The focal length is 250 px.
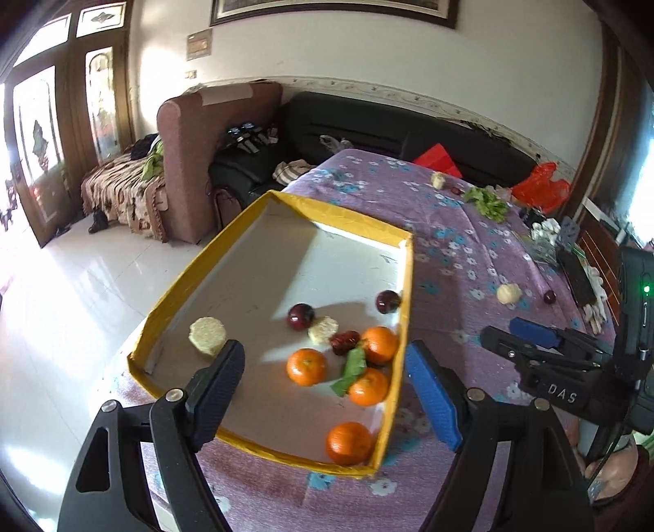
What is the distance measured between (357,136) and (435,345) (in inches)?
56.53

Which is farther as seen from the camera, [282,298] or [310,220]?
[310,220]

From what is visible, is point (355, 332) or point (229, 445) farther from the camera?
point (355, 332)

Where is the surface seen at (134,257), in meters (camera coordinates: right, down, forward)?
(-1.262, -0.124, 1.308)

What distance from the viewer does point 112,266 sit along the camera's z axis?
4.047 feet

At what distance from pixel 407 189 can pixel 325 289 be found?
0.389 metres

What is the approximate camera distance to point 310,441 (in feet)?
0.581

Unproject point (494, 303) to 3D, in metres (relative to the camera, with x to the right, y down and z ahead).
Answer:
(0.257, 0.042, 0.321)

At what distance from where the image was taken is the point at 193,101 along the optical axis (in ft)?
2.785

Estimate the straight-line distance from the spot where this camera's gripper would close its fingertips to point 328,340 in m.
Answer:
0.111

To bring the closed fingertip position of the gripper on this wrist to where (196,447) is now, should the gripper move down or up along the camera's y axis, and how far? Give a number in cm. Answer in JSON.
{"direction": "down", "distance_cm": 2.1}

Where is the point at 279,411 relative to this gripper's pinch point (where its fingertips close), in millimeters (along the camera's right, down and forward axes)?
(-40, 82, 62)

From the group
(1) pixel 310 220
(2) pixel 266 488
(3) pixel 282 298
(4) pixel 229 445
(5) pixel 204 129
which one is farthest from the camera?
(5) pixel 204 129

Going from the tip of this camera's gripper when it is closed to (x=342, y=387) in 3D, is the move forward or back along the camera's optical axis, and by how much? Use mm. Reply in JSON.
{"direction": "forward", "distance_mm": 75}

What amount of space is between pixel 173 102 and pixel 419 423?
1.348 meters

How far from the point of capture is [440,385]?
0.267ft

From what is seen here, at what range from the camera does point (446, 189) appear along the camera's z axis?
1.953 feet

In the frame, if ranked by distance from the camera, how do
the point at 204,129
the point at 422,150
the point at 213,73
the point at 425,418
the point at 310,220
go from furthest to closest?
the point at 213,73, the point at 422,150, the point at 204,129, the point at 310,220, the point at 425,418

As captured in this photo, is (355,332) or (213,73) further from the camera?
(213,73)

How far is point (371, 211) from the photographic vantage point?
43.8 centimetres

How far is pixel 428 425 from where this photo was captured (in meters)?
0.196

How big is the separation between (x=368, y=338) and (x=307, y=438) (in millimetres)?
107

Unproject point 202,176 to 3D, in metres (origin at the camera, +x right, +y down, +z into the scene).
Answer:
(-0.664, -0.537, 1.172)

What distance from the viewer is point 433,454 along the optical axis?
17.4 centimetres

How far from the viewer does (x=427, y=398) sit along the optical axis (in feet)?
0.288

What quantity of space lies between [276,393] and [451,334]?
21.3 centimetres

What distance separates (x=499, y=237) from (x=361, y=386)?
0.485 meters
